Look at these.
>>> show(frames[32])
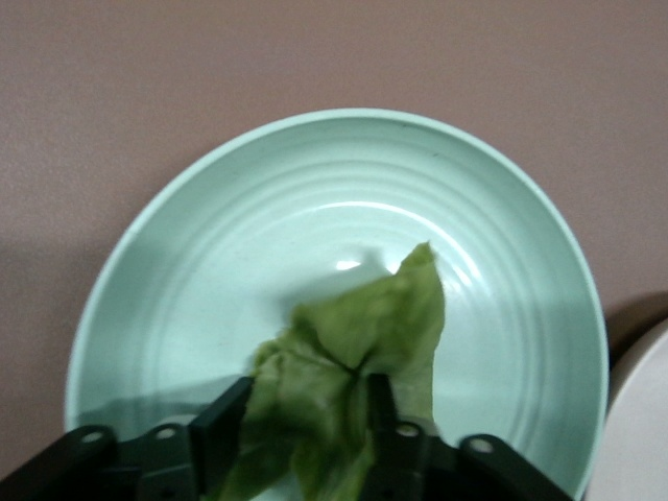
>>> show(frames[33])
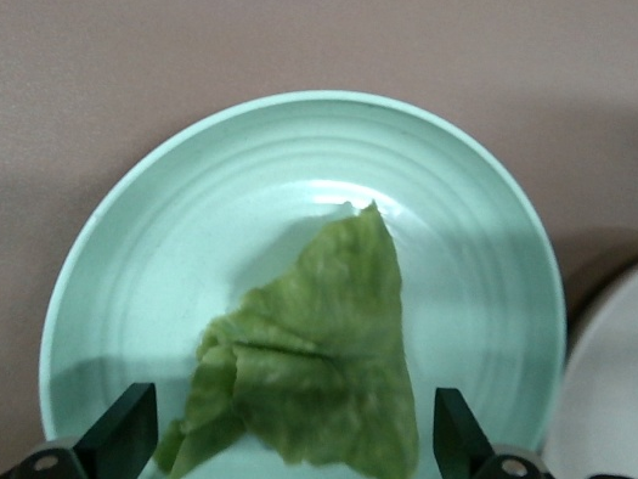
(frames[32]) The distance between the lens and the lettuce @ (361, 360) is 14.2cm.
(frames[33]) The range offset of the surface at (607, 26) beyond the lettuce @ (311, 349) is 4.0cm.
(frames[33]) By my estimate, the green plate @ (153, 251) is 17.4cm from the camera.
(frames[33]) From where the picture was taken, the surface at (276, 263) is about 18.9cm away.
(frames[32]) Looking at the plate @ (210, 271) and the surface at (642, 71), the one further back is the surface at (642, 71).
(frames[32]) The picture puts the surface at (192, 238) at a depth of 14.5cm.
